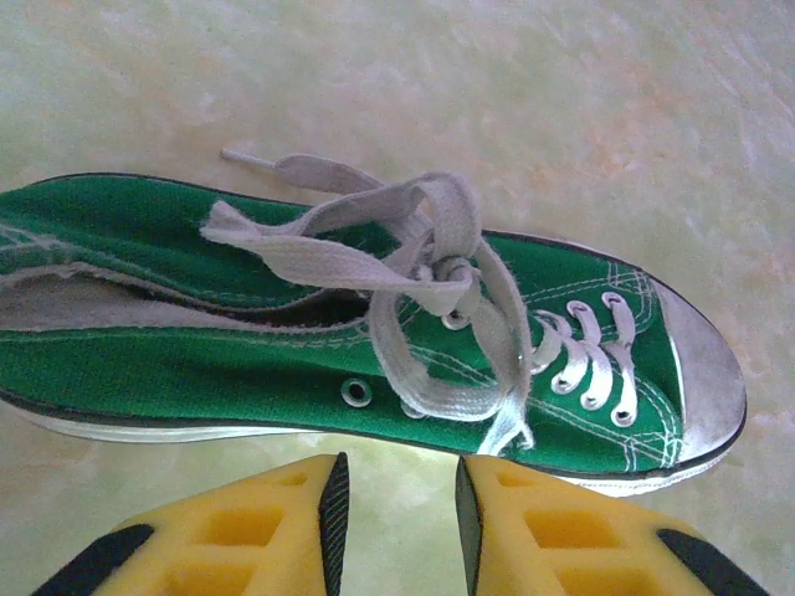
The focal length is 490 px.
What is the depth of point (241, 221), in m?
0.096
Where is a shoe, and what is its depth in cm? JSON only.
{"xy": [175, 311], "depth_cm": 10.1}
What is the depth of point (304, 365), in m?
0.121
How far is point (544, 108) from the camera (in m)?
0.236
